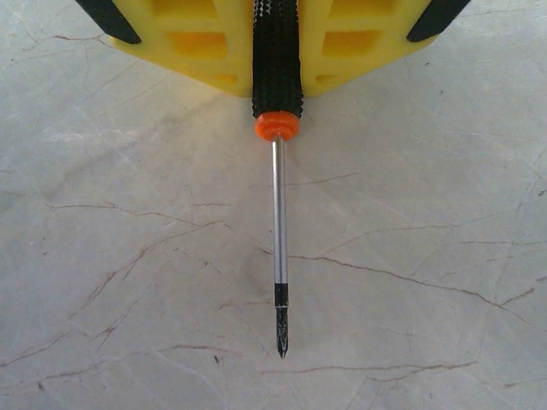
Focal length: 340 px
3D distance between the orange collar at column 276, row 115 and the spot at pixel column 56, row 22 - 7 centimetres
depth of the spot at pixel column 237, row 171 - 9 centimetres
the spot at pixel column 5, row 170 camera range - 8 centimetres
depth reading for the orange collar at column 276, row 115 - 8 centimetres
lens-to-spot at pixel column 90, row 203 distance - 8 centimetres
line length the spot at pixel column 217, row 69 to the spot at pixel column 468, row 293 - 8 centimetres
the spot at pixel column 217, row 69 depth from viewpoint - 7 centimetres
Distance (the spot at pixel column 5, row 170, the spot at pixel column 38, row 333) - 4 centimetres
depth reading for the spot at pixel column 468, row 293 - 8 centimetres
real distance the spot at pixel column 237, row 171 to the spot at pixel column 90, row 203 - 4 centimetres
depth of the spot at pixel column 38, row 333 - 7 centimetres
